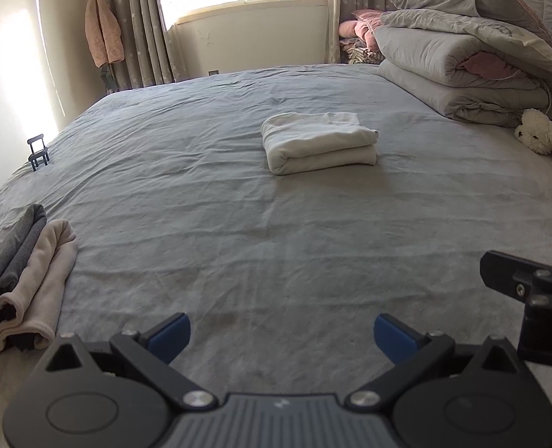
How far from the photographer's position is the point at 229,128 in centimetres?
62.6

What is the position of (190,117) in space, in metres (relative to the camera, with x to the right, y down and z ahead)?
(-0.242, -0.307, 0.752)

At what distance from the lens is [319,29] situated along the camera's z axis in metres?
1.980

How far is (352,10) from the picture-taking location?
1753mm

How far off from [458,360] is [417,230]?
0.873 ft

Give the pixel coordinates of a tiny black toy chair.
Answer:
(37, 150)

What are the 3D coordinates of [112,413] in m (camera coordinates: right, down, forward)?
(-0.037, 0.042, 0.046)

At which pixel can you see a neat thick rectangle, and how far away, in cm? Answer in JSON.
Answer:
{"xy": [318, 142], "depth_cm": 42.4}

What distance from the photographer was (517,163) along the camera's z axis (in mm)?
431

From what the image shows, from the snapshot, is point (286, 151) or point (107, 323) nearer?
point (107, 323)

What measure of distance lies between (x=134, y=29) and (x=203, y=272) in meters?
2.524

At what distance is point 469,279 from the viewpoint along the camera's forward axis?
0.246m

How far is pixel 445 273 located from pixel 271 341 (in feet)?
0.627

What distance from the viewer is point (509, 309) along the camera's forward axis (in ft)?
0.682

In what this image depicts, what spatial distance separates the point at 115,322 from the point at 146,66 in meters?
2.502

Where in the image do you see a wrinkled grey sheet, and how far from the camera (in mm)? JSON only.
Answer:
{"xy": [208, 193], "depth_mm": 413}

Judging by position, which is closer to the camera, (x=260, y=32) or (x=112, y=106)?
(x=112, y=106)

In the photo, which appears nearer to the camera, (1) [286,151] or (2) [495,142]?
(1) [286,151]

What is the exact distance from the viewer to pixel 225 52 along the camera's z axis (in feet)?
7.021

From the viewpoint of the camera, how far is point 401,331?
105 millimetres
